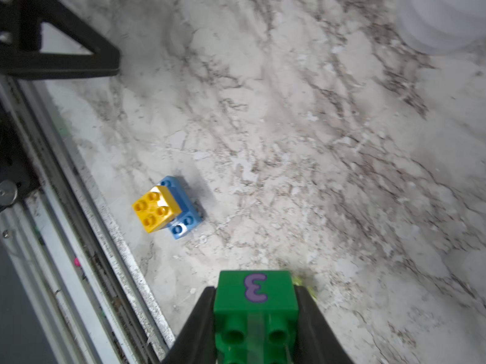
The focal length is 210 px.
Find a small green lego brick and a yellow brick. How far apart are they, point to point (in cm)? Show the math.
Small green lego brick: at (255, 303), depth ~ 7.9 cm
Yellow brick: at (157, 209), depth ~ 19.8 cm
Difference in the image plane ~ 9.3 cm
Depth difference = 19.8 - 7.9 = 11.9 cm
Total distance = sqrt(difference in the image plane**2 + depth difference**2) = sqrt(9.3**2 + 11.9**2) = 15.1 cm
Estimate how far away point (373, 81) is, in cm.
24.3
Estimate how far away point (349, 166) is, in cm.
24.0
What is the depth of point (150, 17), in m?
0.279
